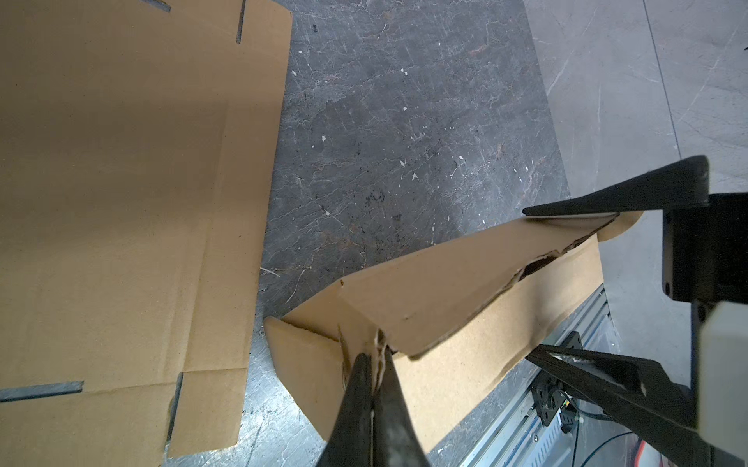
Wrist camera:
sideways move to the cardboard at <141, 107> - left 17.8 centimeters
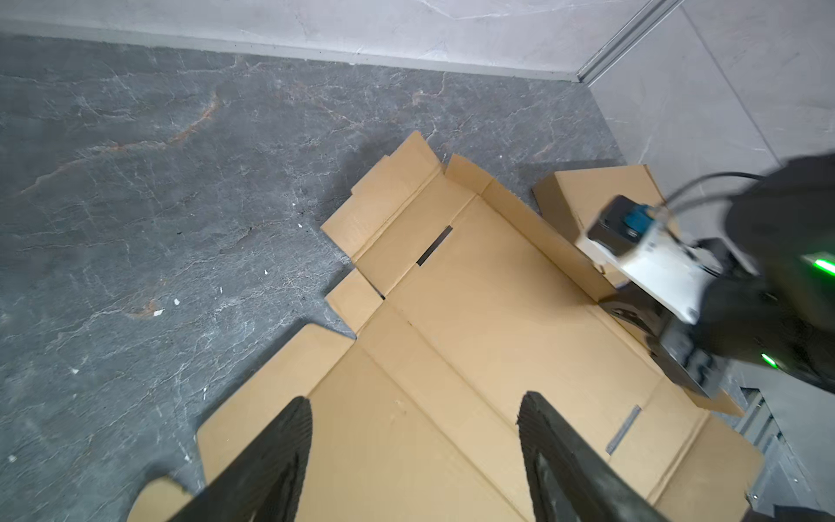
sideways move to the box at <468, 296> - right 6.3 centimeters
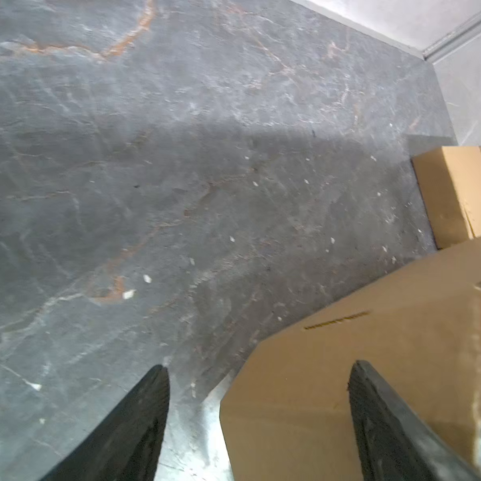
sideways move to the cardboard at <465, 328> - right 7.9 centimeters
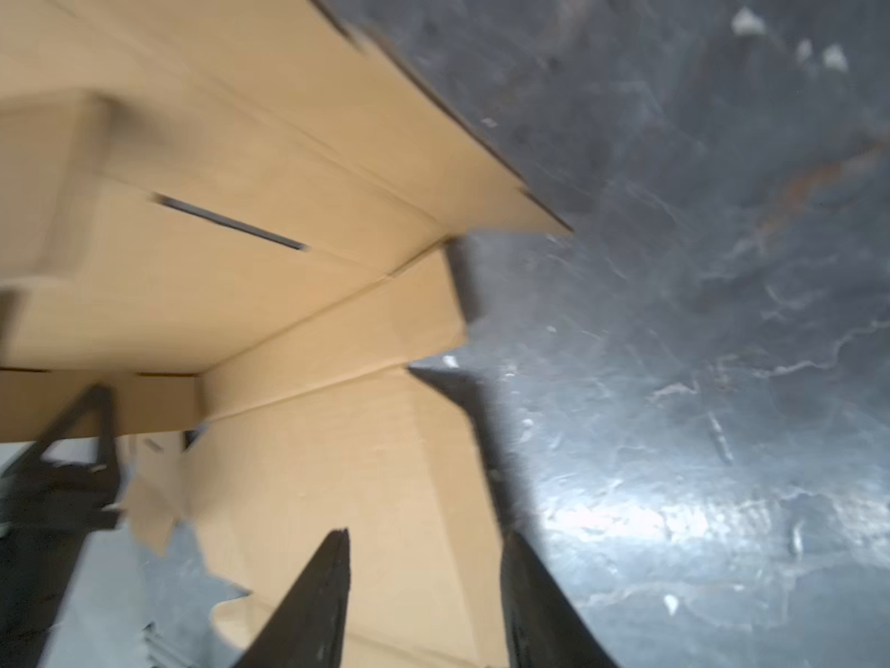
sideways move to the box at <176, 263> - left 10.3 centimeters
